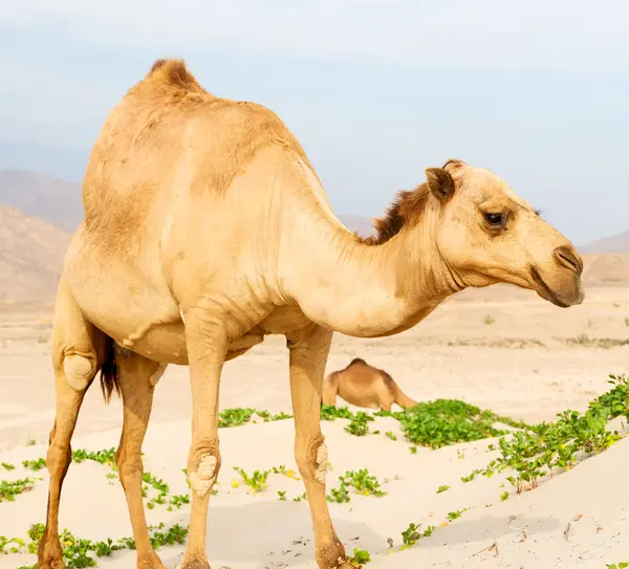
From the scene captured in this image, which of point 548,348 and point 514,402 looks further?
point 548,348

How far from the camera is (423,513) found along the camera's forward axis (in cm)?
740

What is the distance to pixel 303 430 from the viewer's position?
19.0 feet

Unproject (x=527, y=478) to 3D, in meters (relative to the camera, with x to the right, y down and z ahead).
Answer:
(1.39, 1.27, 6.13)

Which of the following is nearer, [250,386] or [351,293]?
[351,293]

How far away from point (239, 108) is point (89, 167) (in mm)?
1369

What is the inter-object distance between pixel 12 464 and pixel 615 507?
20.8ft

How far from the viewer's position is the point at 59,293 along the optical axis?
6.88m

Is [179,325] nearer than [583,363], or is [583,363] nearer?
[179,325]

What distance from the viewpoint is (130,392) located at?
6.96 metres

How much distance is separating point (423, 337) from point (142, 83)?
19.9m

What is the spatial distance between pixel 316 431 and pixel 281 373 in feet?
40.8

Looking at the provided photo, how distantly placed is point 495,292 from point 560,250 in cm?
4245

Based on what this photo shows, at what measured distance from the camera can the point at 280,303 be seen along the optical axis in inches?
206

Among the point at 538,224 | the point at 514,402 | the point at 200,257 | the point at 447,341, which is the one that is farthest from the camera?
the point at 447,341

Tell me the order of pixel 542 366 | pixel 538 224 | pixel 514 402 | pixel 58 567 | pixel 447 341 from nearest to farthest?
pixel 538 224, pixel 58 567, pixel 514 402, pixel 542 366, pixel 447 341

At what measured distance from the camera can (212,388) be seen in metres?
5.35

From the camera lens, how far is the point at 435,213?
4.63 metres

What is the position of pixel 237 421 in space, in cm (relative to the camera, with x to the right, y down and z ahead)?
(-88, 156, 1067)

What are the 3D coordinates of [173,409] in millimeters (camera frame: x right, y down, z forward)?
(-2164, 1915, 14391)

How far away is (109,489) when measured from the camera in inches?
340

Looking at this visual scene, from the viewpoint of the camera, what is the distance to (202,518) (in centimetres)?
535

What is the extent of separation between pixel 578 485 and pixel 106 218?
3338 millimetres
